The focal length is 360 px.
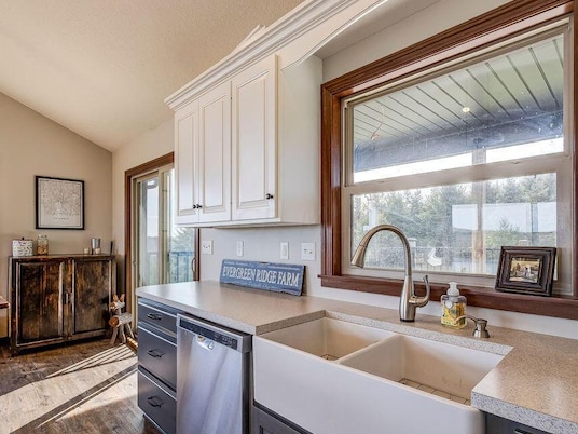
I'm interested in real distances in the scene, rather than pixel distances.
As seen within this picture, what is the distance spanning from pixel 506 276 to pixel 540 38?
94 centimetres

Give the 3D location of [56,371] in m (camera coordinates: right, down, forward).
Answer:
(-2.10, 1.40, 3.30)

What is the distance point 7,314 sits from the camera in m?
4.08

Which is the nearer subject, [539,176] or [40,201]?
[539,176]

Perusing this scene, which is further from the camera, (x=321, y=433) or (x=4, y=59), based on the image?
(x=4, y=59)

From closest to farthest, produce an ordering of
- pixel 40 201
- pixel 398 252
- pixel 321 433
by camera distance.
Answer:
1. pixel 321 433
2. pixel 398 252
3. pixel 40 201

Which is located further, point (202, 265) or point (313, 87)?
point (202, 265)

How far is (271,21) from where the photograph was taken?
211 centimetres

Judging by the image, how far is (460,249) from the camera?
156 centimetres

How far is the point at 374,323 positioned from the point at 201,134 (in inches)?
64.5

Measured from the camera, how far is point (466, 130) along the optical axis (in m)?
1.58

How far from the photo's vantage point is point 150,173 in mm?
4033

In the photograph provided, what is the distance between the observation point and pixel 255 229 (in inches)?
99.3

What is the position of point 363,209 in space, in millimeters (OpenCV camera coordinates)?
(421, -39, 1974)

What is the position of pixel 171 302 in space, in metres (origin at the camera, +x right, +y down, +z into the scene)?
(-0.63, 0.47, 1.95)

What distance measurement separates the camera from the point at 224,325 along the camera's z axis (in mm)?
1565

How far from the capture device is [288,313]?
1.61 meters

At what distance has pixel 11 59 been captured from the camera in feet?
11.3

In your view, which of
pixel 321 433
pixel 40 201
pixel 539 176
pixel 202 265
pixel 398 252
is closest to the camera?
pixel 321 433

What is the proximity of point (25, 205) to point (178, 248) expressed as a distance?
2.06m

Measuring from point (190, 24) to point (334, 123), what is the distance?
1150mm

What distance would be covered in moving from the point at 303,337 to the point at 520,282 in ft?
2.96

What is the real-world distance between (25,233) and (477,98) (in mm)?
4763
